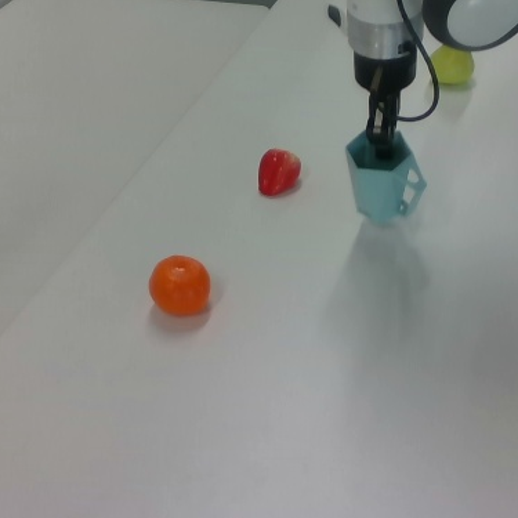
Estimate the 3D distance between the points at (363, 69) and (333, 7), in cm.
8.4
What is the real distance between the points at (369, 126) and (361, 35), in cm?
12.0
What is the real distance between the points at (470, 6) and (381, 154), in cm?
32.2
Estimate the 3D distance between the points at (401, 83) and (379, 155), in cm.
13.3
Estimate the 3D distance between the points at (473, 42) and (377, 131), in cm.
20.5
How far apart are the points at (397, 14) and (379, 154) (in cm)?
22.9
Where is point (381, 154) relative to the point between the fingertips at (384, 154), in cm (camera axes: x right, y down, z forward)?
-0.6, 0.1, -1.6
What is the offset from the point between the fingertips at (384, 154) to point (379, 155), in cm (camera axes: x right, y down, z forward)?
-1.0, 0.3, -1.6
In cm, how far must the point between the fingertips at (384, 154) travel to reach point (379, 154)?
2.0
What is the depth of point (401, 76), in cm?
98.5
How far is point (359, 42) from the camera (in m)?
0.96
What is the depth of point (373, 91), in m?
1.00
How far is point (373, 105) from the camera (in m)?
1.01
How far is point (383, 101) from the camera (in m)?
1.01
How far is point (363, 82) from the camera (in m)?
1.00
